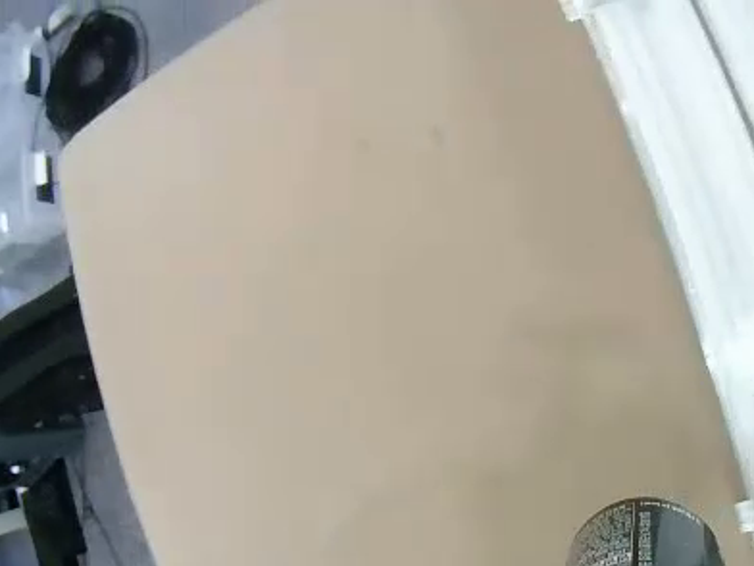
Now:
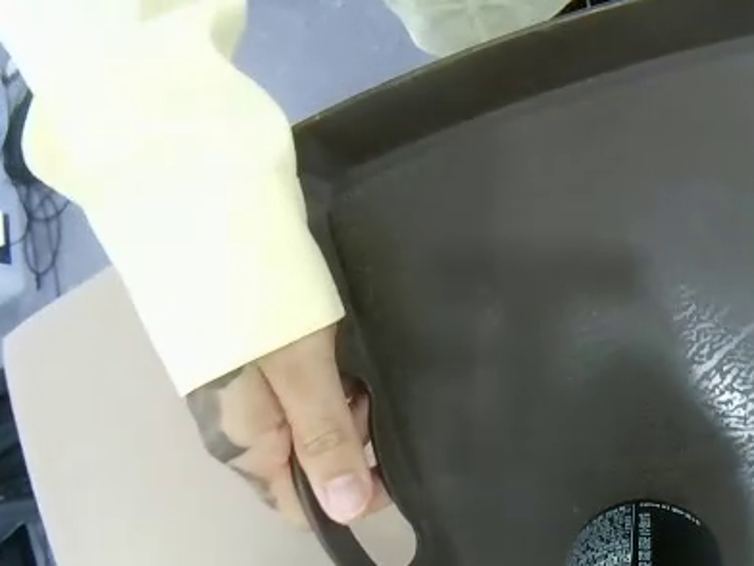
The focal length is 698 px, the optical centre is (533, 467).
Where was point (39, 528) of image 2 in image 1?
[77, 462]
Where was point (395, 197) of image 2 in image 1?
out of view
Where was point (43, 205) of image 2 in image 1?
hidden
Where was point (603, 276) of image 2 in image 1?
out of view
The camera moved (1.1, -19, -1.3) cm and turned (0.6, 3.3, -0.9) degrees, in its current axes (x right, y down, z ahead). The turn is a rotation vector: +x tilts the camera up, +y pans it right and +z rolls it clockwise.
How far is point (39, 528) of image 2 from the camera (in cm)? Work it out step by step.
In image 1: (77, 462)
Lens distortion: too large to triangulate
Depth by eye ≈ 162.1 cm
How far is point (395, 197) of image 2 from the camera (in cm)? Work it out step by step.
In image 1: out of view, so can't triangulate
Depth by eye ≈ 26.4 cm
